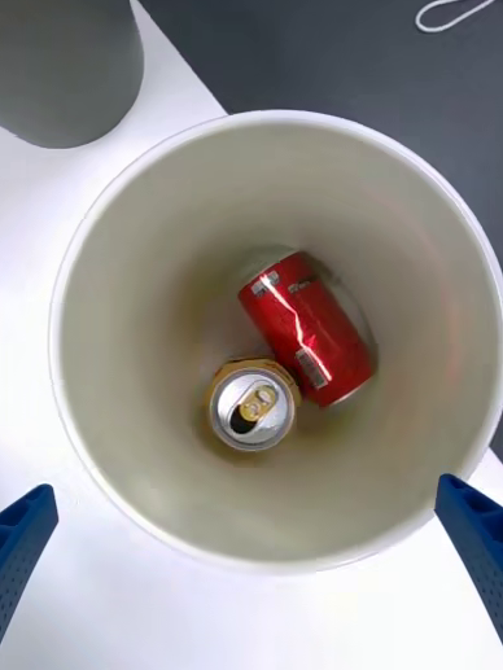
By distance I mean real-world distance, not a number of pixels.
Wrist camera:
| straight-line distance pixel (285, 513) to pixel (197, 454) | 82 mm |
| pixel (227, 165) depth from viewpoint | 262 mm |
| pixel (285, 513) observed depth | 270 mm |
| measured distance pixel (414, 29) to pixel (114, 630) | 1214 mm |
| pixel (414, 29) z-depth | 1090 mm |
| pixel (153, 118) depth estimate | 480 mm |
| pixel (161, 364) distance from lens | 364 mm |
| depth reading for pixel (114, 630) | 454 mm |
